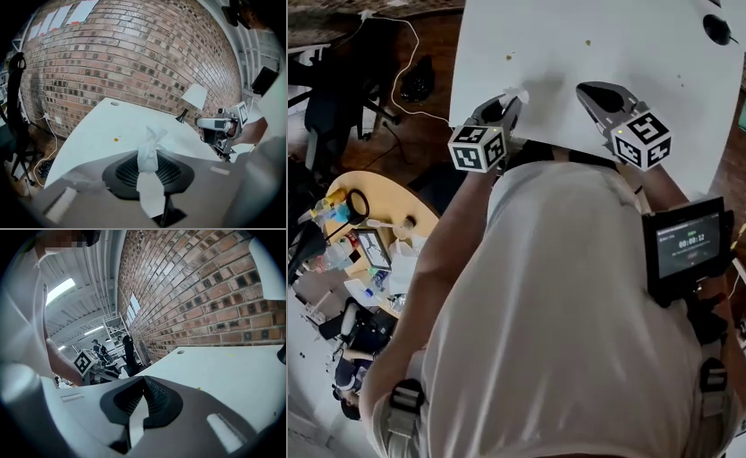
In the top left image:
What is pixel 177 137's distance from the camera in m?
0.35

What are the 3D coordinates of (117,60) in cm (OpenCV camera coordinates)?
(-19.3, -39.5, 37.4)

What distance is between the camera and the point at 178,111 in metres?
0.71

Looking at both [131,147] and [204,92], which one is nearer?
[131,147]

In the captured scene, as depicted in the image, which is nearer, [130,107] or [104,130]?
[104,130]

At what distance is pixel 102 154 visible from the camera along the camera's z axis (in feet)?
0.49

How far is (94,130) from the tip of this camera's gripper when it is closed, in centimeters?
20.7

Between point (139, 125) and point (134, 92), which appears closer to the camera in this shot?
point (139, 125)

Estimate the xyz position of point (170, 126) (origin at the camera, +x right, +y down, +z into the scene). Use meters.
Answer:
(0.171, 0.068, 0.442)

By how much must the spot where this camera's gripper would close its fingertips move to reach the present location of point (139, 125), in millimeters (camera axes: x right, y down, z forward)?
(-34, -10, 223)

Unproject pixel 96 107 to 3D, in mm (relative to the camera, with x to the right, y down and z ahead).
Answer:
(-259, -45, 318)

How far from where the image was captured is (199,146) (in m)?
0.34

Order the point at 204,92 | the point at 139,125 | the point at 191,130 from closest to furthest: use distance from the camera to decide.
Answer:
the point at 139,125
the point at 204,92
the point at 191,130

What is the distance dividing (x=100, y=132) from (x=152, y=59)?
56.5cm

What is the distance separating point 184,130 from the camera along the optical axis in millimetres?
464

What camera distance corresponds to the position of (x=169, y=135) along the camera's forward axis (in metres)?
0.34

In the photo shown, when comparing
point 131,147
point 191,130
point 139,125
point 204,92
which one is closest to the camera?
point 131,147

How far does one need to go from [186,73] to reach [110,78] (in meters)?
0.65

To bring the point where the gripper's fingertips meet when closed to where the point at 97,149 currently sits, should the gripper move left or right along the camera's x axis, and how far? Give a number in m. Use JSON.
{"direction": "left", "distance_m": 0.140}

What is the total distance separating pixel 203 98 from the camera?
0.43m

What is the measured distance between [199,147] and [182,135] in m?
0.14

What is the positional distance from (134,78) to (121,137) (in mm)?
432

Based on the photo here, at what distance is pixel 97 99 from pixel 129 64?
0.37m

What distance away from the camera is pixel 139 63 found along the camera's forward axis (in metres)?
0.41

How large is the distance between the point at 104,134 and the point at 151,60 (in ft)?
1.82

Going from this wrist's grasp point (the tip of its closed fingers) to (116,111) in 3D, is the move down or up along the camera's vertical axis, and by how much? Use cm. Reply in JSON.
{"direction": "up", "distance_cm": 8.3}

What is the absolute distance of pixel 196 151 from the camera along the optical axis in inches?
11.49
